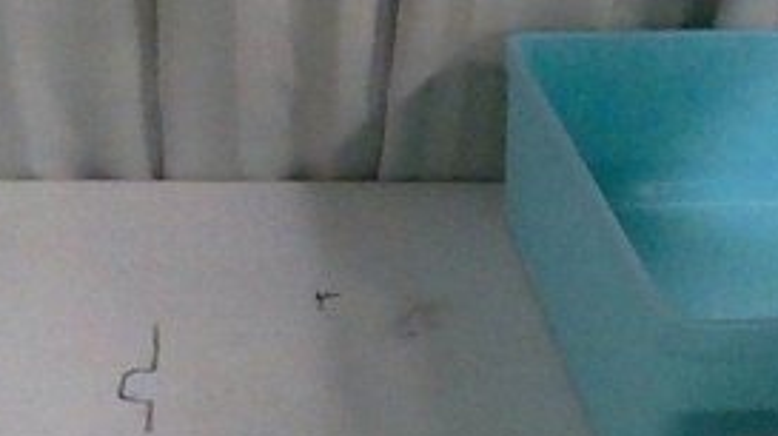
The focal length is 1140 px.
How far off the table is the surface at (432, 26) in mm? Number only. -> 101
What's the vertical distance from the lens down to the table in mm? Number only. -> 334
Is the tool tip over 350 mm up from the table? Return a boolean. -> false
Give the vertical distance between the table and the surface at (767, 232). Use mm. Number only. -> 0
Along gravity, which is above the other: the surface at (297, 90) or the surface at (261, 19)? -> surface at (261, 19)
